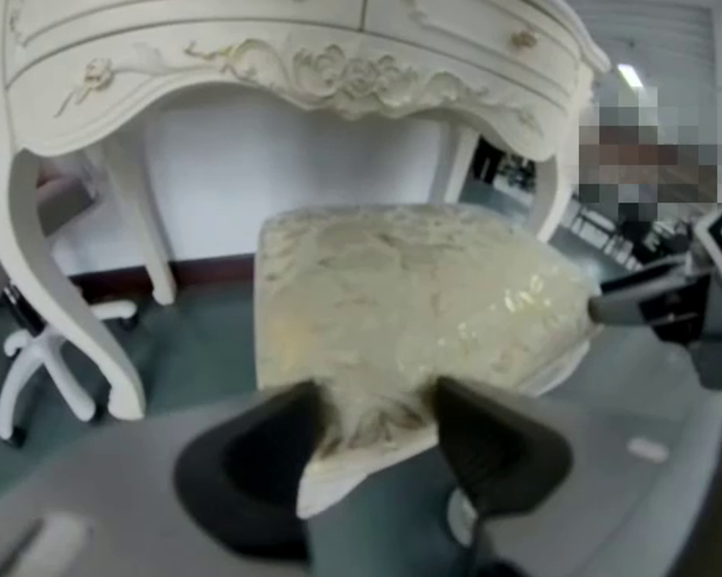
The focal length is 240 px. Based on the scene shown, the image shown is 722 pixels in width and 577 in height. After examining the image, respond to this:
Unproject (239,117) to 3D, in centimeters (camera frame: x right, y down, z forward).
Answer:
(-30.4, -41.3, 46.2)

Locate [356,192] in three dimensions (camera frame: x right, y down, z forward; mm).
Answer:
(-17, -299, 699)

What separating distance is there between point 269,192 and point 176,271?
1.294 ft

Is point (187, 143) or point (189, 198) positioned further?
point (189, 198)

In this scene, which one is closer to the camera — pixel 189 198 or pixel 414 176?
pixel 189 198

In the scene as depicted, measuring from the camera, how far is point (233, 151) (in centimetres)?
51.3

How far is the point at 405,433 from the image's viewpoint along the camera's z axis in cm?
9.5

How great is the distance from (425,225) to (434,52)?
0.215 meters

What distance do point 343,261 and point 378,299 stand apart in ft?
0.099

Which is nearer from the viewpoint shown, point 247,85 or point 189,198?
point 247,85

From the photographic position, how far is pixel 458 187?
0.691m

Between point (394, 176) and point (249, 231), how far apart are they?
48.4 cm

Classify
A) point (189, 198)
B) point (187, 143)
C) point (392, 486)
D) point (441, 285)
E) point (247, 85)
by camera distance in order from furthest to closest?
point (189, 198) > point (187, 143) > point (392, 486) > point (247, 85) > point (441, 285)

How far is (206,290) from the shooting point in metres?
0.698

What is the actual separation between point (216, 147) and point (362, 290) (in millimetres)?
631

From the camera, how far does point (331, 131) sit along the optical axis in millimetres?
556

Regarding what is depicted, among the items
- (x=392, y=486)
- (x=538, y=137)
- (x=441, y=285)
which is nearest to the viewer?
(x=441, y=285)

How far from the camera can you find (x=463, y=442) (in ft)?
0.251

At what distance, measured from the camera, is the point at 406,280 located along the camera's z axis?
0.423ft

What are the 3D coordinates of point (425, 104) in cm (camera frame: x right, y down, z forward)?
(7.1, -20.8, 21.6)

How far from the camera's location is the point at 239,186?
577 mm

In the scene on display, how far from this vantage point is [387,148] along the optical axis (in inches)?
24.86

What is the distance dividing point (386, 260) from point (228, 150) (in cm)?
61.3
